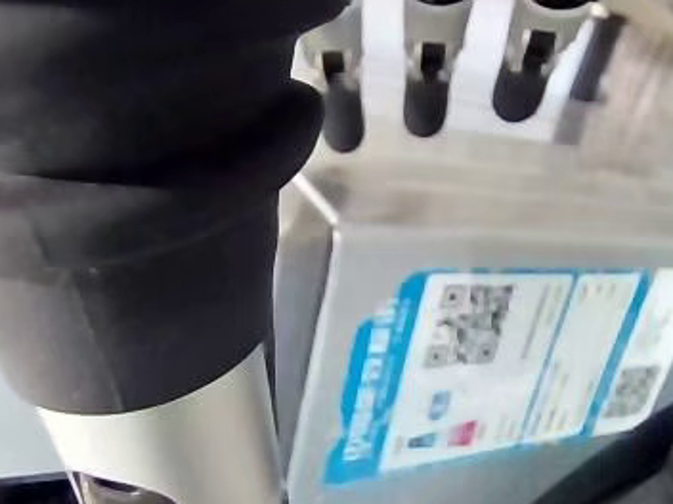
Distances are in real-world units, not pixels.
Input: What is the distance between the spot at pixel (48,42) and the spot at pixel (461,480), measured point to point?
Output: About 7.1 in.
Input: How far away does the spot at pixel (48,42) sit from the point where this was shot?
Output: I'd estimate 1.7 in.
Input: How far away from the viewer does the spot at pixel (20,340) sit?
Output: About 2.6 in.
Input: For the log: distance between the spot at pixel (96,94) and the spot at pixel (532,81)?
Output: roughly 5.3 in
Input: Can you tell me which is farther away, the spot at pixel (115,499) or the spot at pixel (461,480)?
Output: The spot at pixel (461,480) is more distant.
Input: How do the spot at pixel (29,188) and the spot at pixel (532,81) compare, which is closer to the camera?
Output: The spot at pixel (29,188).
